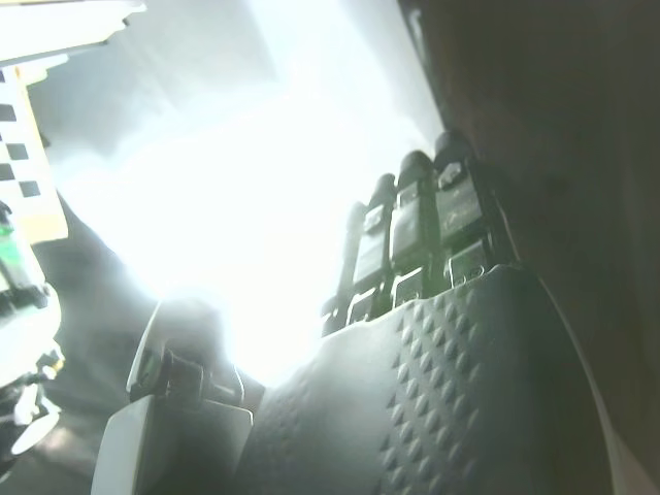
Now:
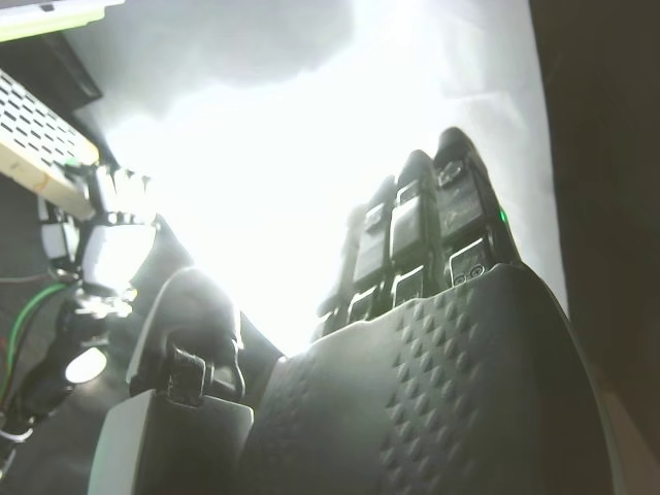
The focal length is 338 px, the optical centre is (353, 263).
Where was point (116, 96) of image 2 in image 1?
[63, 143]
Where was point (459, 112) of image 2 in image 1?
[374, 135]
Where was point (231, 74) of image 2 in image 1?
[172, 115]
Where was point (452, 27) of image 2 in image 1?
[356, 64]
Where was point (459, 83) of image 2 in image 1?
[370, 110]
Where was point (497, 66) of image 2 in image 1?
[397, 94]
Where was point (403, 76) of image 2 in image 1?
[324, 108]
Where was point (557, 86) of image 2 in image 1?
[448, 107]
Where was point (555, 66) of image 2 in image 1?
[443, 91]
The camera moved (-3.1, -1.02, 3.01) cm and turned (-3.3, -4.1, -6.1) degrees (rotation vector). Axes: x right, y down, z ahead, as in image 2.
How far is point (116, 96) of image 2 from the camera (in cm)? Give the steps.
Match in image 1: (63, 143)
Lens distortion: small
With the camera's turn undone = (63, 143) rotated by (3.3, 4.1, 6.1) degrees = (111, 100)
Disparity in x = 111 − 116 = -5 px, too small to triangulate
Depth ≈ 49.3 cm
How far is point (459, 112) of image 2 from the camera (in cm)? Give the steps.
Match in image 1: (374, 135)
Lens distortion: small
With the camera's turn undone = (374, 135) rotated by (3.3, 4.1, 6.1) degrees = (414, 115)
Disparity in x = 414 − 459 = -45 px
Pixels from centre = 414 − 353 = 61 px
Depth = (focal length × move right − pixels from centre × move ahead) ÷ disparity = (338 × (-3.1) − 61 × 3.01) ÷ (-45) = (-1047.8 − 183.61) ÷ (-45) = -1231.41 ÷ (-45) = 27.4 cm
